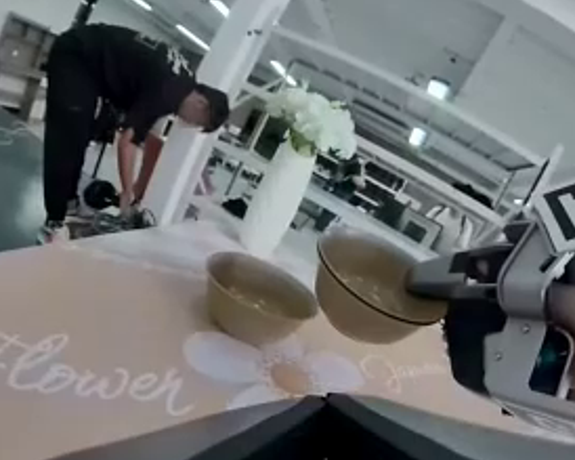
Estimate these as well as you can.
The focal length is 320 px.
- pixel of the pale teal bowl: Not in this picture.
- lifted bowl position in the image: x=372, y=288
